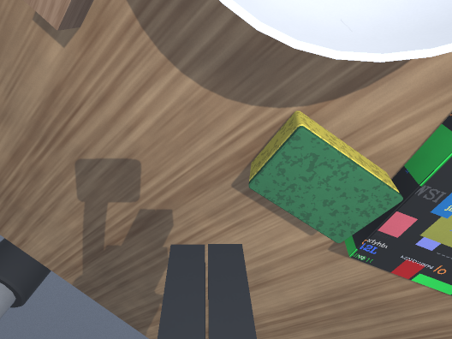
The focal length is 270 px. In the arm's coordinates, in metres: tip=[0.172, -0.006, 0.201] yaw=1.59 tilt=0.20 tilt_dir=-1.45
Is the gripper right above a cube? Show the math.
Cube: at (59, 1)
Spot straight below the gripper: (241, 122)
Error right in the picture ≈ -0.111 m
Error up in the picture ≈ 0.075 m
Picture right, in the arm's axes = (cos(yaw), sin(yaw)) = (cos(1.59), sin(1.59)) = (-0.019, 1.000)
Picture up, in the arm's axes = (-sin(yaw), cos(yaw)) = (-1.000, -0.019)
Move = error right · picture right + error up · picture up = -0.111 · (-0.019, 1.000) + 0.075 · (-1.000, -0.019) = (-0.073, -0.112) m
Goal = tip + move = (0.172, -0.006) + (-0.073, -0.112) = (0.099, -0.118) m
Distance to move = √((-0.073)² + (-0.112)²) = 0.134 m
Lined up (within 0.02 m)? 0.134 ≥ 0.02, so no
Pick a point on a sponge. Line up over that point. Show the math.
Sponge: at (321, 180)
Spot straight below the gripper: (241, 122)
Error right in the picture ≈ 0.059 m
Error up in the picture ≈ -0.023 m
Picture right, in the arm's axes = (cos(yaw), sin(yaw)) = (cos(1.59), sin(1.59)) = (-0.019, 1.000)
Picture up, in the arm's axes = (-sin(yaw), cos(yaw)) = (-1.000, -0.019)
Move = error right · picture right + error up · picture up = 0.059 · (-0.019, 1.000) + (-0.023) · (-1.000, -0.019) = (0.022, 0.059) m
Goal = tip + move = (0.172, -0.006) + (0.022, 0.059) = (0.194, 0.053) m
Distance to move = √(0.022² + 0.059²) = 0.063 m
Lined up before the move (within 0.02 m)? 0.063 ≥ 0.02, so no
